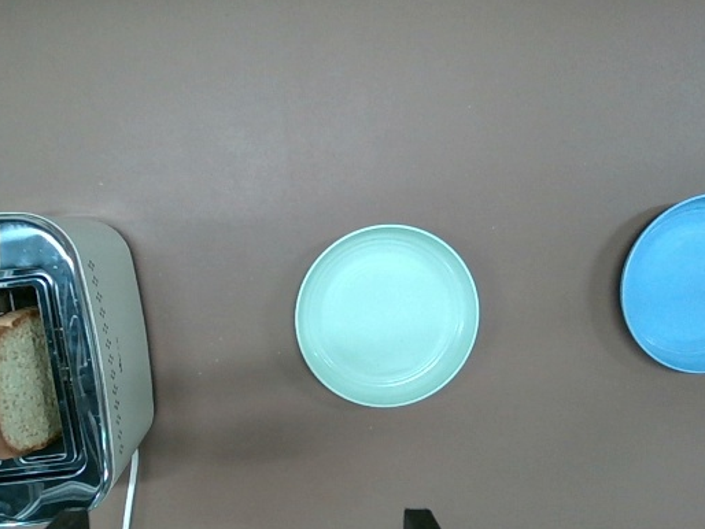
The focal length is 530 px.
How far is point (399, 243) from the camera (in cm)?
57.1
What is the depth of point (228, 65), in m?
0.549
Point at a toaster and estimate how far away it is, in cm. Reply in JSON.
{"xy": [107, 340], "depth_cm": 44.2}
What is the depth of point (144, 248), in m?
0.575
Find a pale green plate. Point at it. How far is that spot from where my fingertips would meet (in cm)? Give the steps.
Where the fingertips would meet: pixel (249, 519), depth ≈ 16.4 cm
Pale green plate: pixel (387, 317), depth ≈ 58.9 cm
Ahead = object depth − fingertip depth = 58.9 − 16.4 = 42.5 cm
Right of the fingertips ≈ 12.6 cm
Down from the fingertips ≈ -6.3 cm
Distance = √(ahead² + right² + down²) = √(42.5² + 12.6² + (-6.3)²) = 44.8 cm
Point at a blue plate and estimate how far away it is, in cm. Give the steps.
Pixel: (676, 287)
Opposite edges: (668, 208), (668, 366)
Apparent size = 366 − 208 = 158 px
Physical size ≈ 17.3 cm
Depth = focal length × physical size ÷ apparent size = 530 × 17.3 ÷ 158 = 58.0 cm
